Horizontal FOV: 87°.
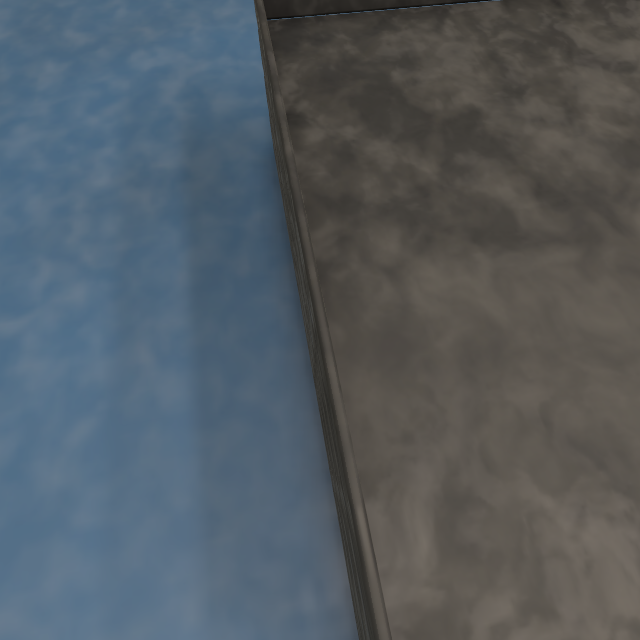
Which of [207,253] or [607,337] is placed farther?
[207,253]

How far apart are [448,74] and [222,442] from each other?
0.459m

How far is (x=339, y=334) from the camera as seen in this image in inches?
9.48

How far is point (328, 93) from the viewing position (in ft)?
1.089

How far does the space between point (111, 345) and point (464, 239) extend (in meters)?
0.413

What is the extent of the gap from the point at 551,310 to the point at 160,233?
47.2 centimetres

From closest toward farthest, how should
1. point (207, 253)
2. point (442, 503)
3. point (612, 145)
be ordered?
1. point (442, 503)
2. point (612, 145)
3. point (207, 253)

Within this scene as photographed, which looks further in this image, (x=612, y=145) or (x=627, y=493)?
(x=612, y=145)

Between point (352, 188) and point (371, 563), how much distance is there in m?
0.263

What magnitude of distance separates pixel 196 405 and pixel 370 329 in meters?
0.252

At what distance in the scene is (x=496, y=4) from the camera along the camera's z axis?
1.287ft

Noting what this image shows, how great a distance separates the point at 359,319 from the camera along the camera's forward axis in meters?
0.245

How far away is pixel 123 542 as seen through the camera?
1.120 ft

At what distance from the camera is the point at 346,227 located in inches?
10.80

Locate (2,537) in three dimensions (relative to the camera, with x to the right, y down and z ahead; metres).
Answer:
(-0.322, 0.220, 0.341)

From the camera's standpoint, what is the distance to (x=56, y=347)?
0.414 meters

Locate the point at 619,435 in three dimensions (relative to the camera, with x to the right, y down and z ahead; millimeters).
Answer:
(195, 75, 219)

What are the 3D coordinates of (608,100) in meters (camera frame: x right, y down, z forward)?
(0.288, -0.219, 0.336)

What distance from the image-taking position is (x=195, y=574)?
0.333 m

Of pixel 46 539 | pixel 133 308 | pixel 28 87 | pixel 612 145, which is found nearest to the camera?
pixel 612 145

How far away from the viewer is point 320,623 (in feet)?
1.052

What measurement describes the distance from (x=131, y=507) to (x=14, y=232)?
412mm

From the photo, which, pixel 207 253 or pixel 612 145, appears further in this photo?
pixel 207 253
